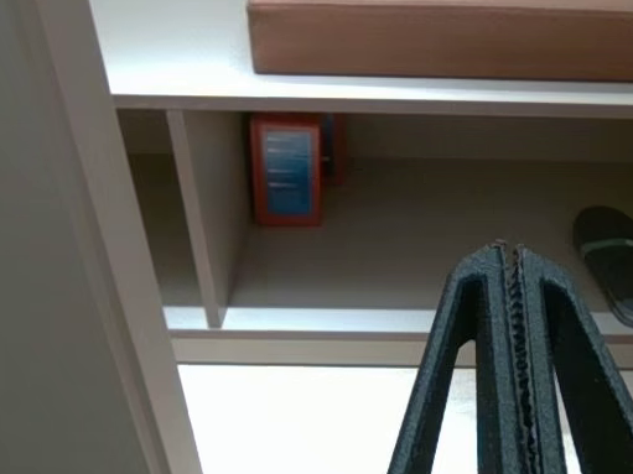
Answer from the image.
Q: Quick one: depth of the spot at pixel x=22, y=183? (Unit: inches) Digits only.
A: 21.9
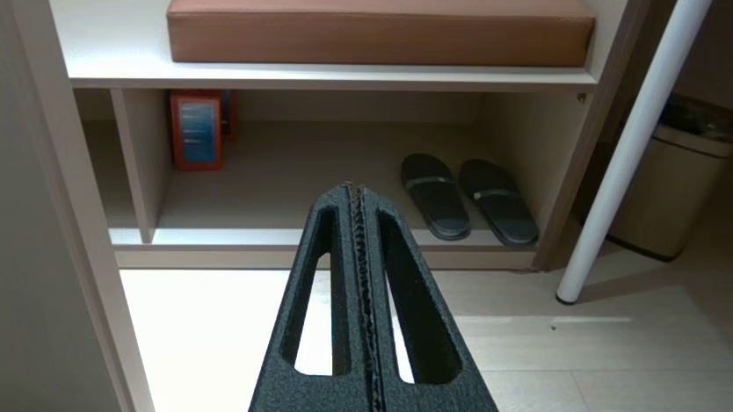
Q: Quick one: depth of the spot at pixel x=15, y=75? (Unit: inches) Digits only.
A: 17.3
